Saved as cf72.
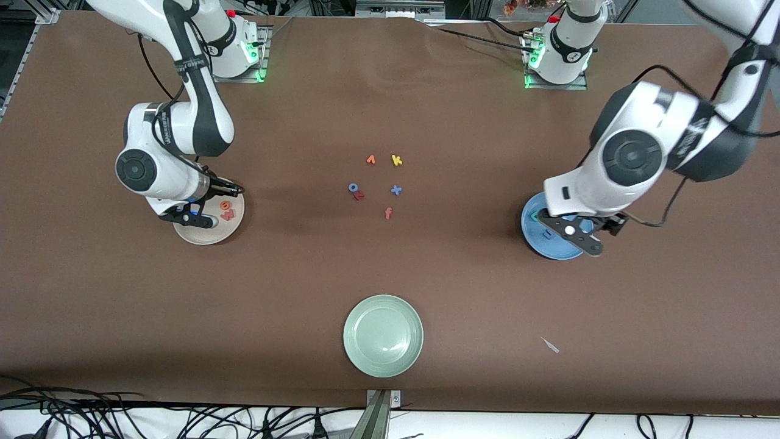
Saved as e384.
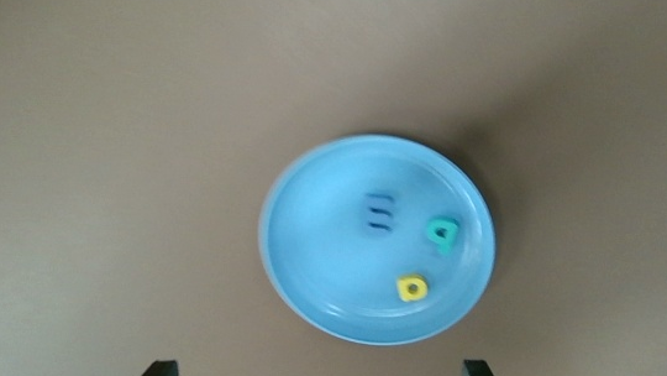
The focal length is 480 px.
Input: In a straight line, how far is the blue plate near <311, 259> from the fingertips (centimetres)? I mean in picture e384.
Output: 27.2 centimetres
